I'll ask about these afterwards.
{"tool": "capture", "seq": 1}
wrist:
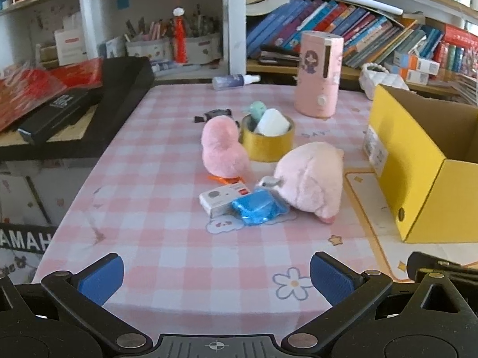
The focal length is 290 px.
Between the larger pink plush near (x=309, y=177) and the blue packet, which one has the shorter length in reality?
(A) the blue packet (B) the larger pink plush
(A)
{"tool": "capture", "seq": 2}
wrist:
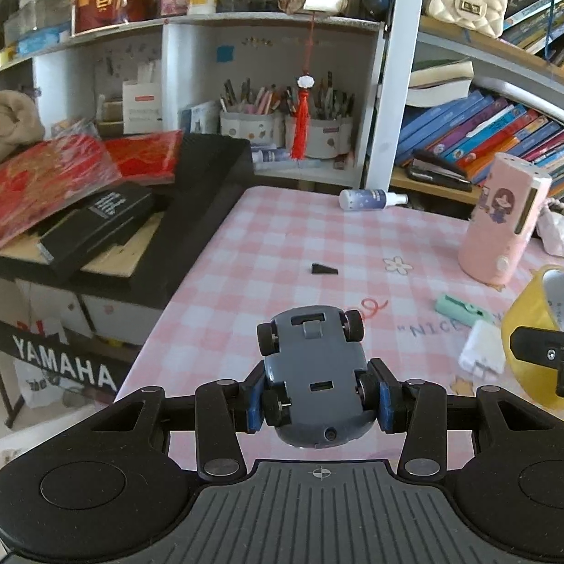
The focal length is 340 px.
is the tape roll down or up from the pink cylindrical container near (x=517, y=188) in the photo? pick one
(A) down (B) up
(A)
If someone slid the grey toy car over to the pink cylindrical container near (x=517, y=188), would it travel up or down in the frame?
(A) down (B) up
(B)
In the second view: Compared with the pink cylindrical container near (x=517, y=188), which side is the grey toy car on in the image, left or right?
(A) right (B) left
(B)
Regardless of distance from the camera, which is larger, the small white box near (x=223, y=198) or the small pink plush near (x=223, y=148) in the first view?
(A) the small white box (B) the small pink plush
(B)
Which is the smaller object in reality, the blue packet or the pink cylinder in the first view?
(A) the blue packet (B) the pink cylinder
(A)
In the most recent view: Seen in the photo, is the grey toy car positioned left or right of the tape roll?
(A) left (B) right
(A)
